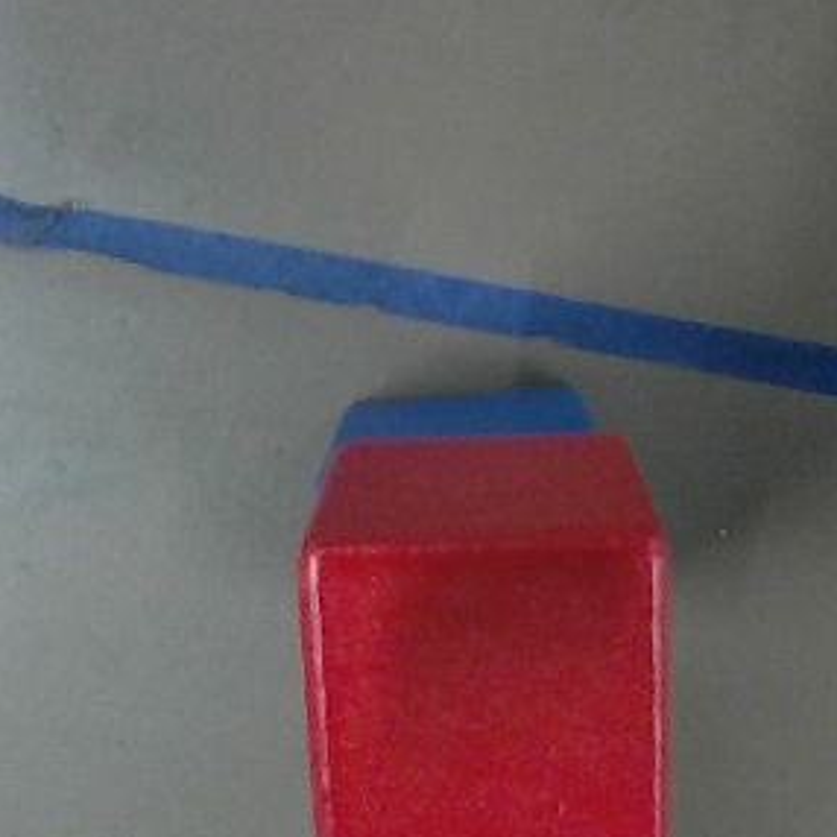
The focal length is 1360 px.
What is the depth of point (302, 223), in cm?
26.7
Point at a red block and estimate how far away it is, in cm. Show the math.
Position in the image: (481, 572)
Endpoints: (305, 648), (665, 648)
Size in pixels = 665 - 305 = 360 px
Actual size ≈ 4.8 cm
Distance = focal length · actual size / size in pixels = 1360 · 4.8 / 360 = 18.1 cm
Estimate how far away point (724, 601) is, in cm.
28.3
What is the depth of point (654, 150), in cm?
26.1
